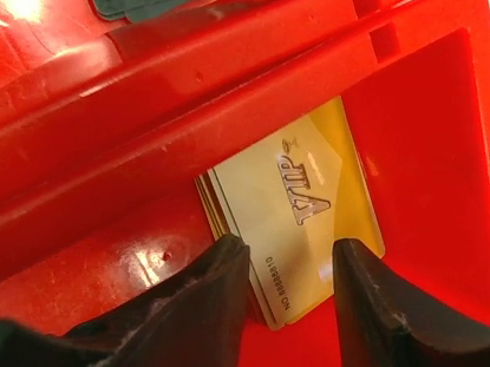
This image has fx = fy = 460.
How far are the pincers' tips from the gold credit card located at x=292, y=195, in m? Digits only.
0.023
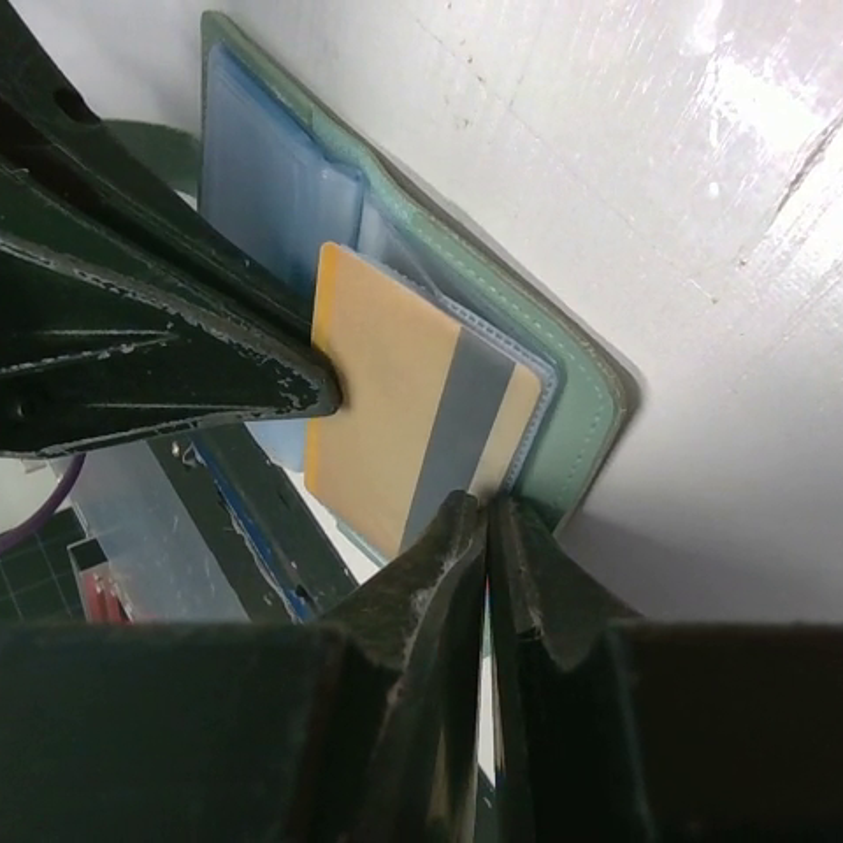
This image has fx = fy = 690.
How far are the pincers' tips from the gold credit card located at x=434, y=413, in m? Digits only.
0.025
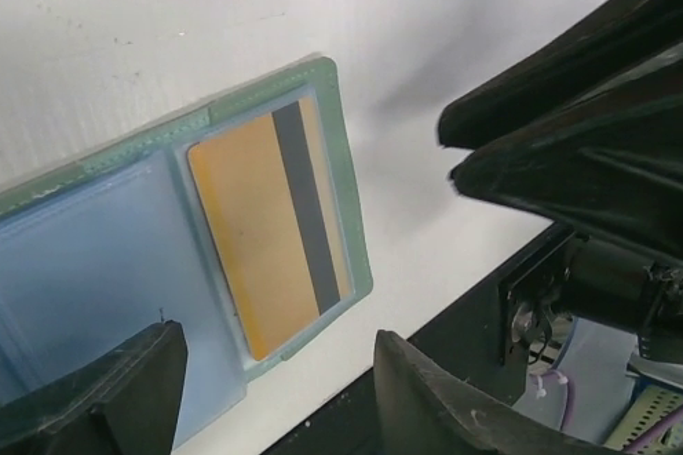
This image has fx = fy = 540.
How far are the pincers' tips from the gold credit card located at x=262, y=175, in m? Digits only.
0.064
